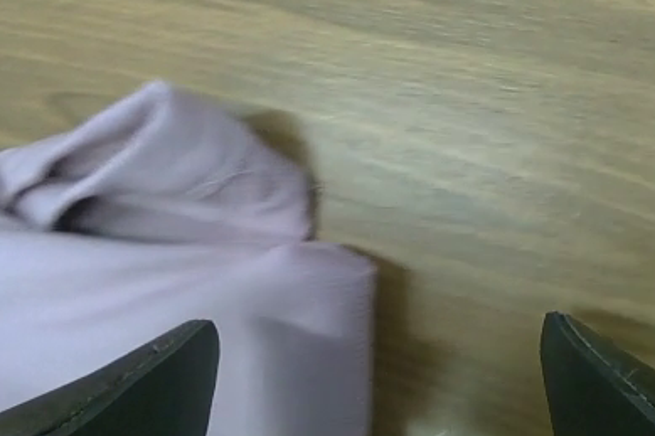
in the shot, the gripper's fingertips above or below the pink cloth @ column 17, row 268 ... Below
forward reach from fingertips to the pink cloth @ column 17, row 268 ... 3.3 centimeters
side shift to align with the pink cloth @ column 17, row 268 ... Left: 10.1 centimeters
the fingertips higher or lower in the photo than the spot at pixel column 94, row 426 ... Higher
